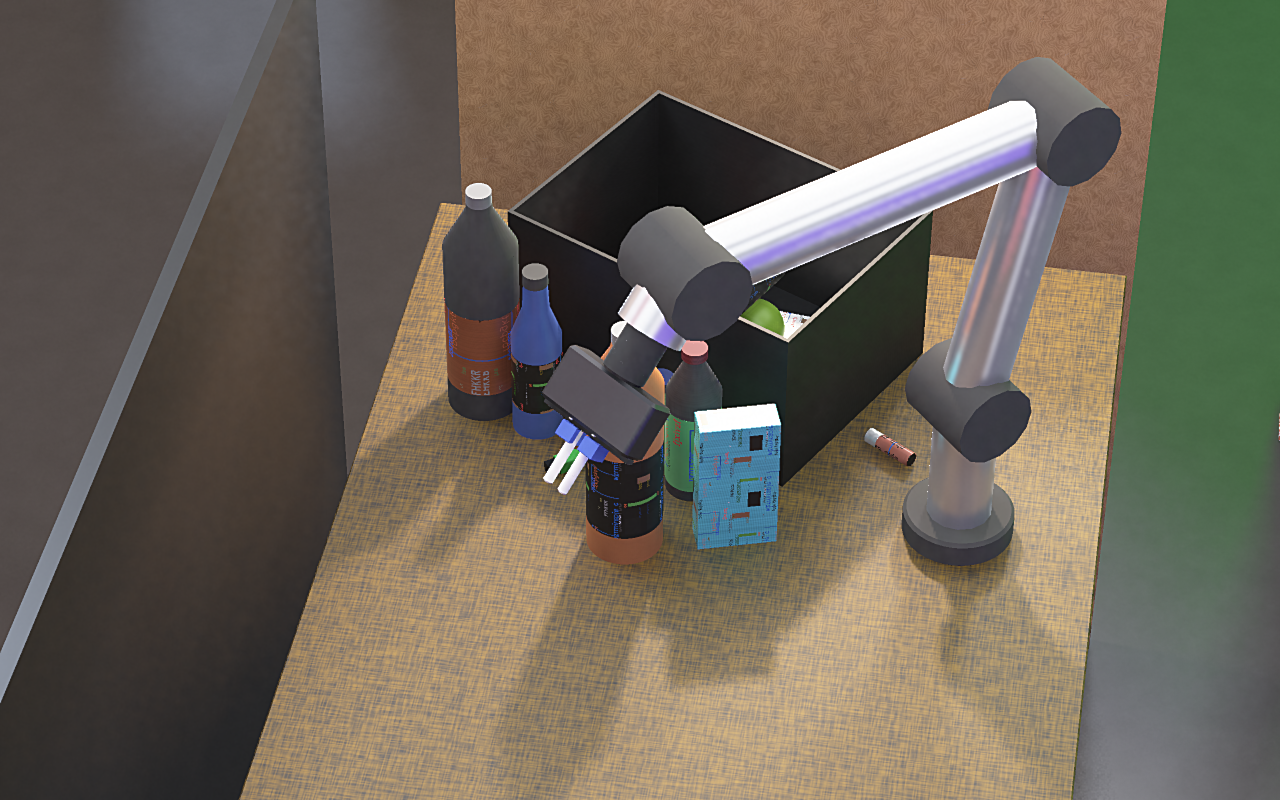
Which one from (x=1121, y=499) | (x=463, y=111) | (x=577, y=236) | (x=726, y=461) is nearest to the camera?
(x=726, y=461)

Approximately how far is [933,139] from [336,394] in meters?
1.31

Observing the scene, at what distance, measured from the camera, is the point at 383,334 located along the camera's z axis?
570.3 cm

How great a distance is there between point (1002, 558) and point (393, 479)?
713mm

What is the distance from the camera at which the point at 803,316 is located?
4397 millimetres

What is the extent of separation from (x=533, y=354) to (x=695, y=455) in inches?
9.77

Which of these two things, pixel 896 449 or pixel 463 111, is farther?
pixel 463 111

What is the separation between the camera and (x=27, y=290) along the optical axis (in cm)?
578.2

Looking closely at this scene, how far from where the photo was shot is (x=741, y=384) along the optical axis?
4166mm

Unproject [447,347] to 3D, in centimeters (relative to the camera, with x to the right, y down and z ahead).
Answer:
(-22.7, -6.2, 427.0)

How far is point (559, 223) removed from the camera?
4359mm

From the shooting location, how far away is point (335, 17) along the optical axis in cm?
635.3

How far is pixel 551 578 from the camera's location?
4104 millimetres

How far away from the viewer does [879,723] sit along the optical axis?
3.94 m

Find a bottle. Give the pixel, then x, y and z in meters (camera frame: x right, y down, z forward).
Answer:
(683, 402), at (0.049, 0.003, 4.108)

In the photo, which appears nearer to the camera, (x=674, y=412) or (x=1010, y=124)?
(x=1010, y=124)

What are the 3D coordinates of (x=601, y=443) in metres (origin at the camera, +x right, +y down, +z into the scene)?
(-0.039, 0.045, 3.716)

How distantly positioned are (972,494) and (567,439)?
22.59 inches
